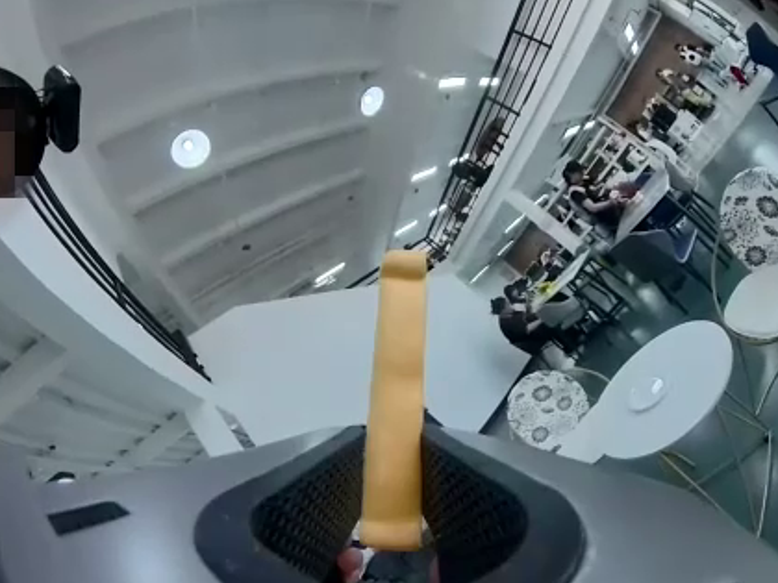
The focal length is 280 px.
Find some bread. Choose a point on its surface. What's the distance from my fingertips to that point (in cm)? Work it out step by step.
Where the fingertips would meet: at (372, 420), depth: about 10.7 cm
Bread: at (395, 385), depth: about 10.6 cm
Ahead = object depth - fingertip depth = 10.6 - 10.7 = -0.1 cm
Right of the fingertips: about 0.9 cm
Down from the fingertips: about -1.5 cm
Total distance = sqrt(ahead^2 + right^2 + down^2) = sqrt((-0.1)^2 + 0.9^2 + (-1.5)^2) = 1.8 cm
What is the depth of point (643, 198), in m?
1.839
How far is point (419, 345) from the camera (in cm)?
11.1
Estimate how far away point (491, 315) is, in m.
4.195
